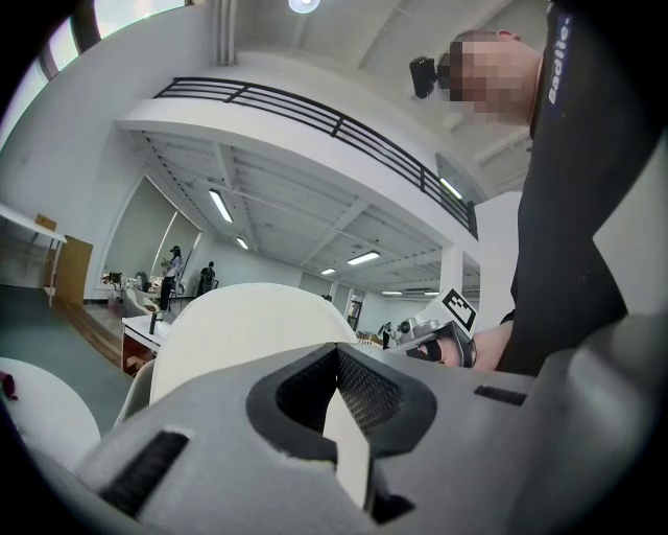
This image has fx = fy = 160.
For the spot at (317,153) and the spot at (225,279), whose distance to the camera is larger? Answer in a sentence.
Answer: It's the spot at (225,279).
Along the viewing direction, how far away is the spot at (348,137)? Round it. Tell me briefly.
Answer: About 1.8m from the camera.
Is the spot at (269,142) out past 2m from the camera? (Y/N)
Answer: N
Between the spot at (426,238) and the spot at (306,253), how far is it? Round it. Answer in a sentence.
Answer: My estimate is 3.4m.
What depth would a depth sensor at the camera report for the spot at (426,238)? Round it. Tell me briefly.
Answer: About 2.5m from the camera.
Depth to the spot at (297,178), please. Round it. Tell me briefly.
Answer: Roughly 2.0m.
